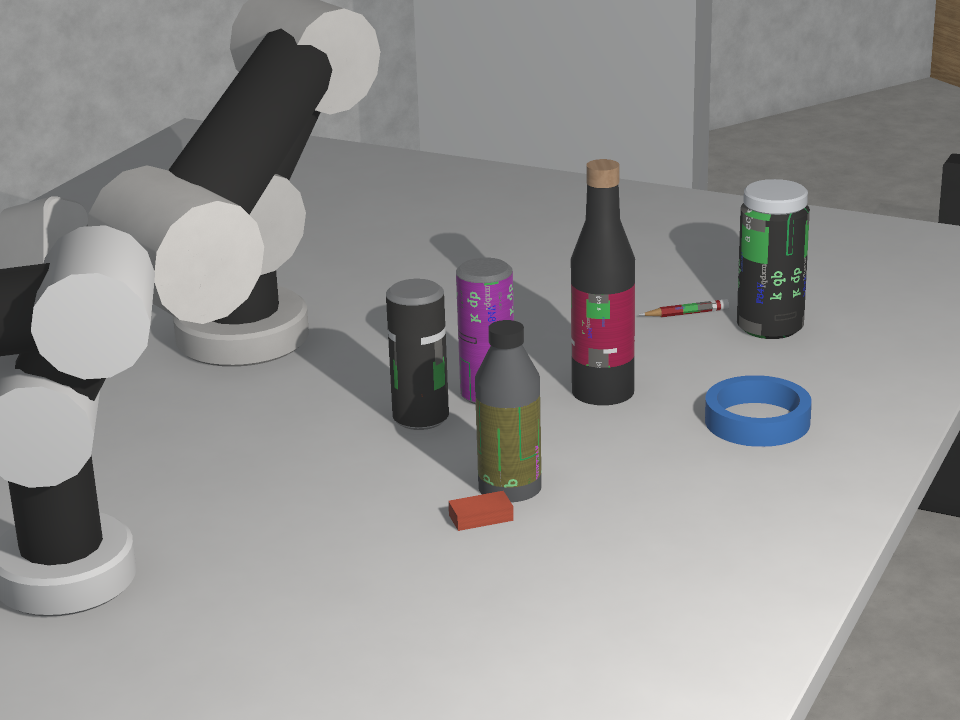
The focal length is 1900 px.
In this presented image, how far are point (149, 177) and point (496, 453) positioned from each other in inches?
14.69

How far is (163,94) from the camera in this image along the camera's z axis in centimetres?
434.1

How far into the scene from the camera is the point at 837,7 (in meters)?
5.31

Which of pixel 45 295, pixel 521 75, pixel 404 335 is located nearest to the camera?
pixel 45 295

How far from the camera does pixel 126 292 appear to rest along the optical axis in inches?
55.13

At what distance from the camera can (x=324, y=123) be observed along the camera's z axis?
4.59m

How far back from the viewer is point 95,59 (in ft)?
13.86

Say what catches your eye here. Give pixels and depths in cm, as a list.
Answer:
- pencil (689, 308): 197.8 cm
- can (478, 310): 176.3 cm

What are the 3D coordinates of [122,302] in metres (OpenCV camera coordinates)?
(-0.264, -0.042, 1.403)

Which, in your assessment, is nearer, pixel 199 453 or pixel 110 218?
pixel 110 218

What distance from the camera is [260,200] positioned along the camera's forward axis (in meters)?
1.85

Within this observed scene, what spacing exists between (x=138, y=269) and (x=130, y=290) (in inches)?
1.82

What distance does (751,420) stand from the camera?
171.7 centimetres

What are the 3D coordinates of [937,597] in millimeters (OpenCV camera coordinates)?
(753, 391, 3128)

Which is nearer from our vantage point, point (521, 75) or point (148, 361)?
point (148, 361)

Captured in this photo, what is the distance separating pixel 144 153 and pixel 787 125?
307.9 centimetres

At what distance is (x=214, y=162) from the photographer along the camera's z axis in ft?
5.32

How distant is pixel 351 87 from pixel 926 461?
25.98 inches
